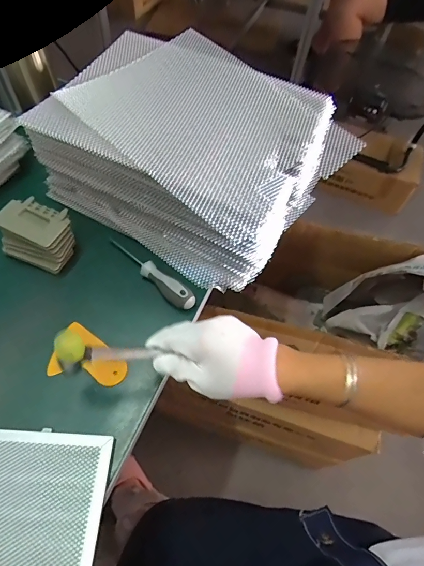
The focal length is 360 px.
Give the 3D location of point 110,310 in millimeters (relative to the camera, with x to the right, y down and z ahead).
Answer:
(-137, 36, 490)

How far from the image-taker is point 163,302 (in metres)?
0.484

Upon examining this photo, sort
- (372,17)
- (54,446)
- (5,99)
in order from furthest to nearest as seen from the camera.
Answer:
(372,17) > (5,99) > (54,446)

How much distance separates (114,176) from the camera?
45.2cm

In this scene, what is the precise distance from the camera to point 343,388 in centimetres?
33.4

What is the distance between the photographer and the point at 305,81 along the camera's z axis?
5.094ft

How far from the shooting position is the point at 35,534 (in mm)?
348

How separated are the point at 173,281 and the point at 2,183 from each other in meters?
0.345

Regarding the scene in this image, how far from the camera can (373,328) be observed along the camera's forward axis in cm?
67.0

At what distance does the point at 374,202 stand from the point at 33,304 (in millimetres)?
1456

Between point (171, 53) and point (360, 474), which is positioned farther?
point (360, 474)

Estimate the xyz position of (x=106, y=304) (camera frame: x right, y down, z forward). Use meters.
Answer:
(-0.142, 0.030, 0.492)

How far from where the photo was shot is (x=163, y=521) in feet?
1.819

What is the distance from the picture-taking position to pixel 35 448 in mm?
379

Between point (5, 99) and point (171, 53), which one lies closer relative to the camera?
point (171, 53)

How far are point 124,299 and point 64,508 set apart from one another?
0.792 ft

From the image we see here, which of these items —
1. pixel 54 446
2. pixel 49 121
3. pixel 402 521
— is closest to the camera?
pixel 54 446

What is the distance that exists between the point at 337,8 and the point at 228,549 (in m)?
1.855

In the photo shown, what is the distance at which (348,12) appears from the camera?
1446 millimetres

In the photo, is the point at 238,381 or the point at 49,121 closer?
the point at 238,381

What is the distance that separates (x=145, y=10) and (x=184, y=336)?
2611mm

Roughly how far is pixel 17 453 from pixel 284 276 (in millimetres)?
589

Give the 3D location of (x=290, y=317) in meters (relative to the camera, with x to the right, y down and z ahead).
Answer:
(0.177, 0.079, 0.822)
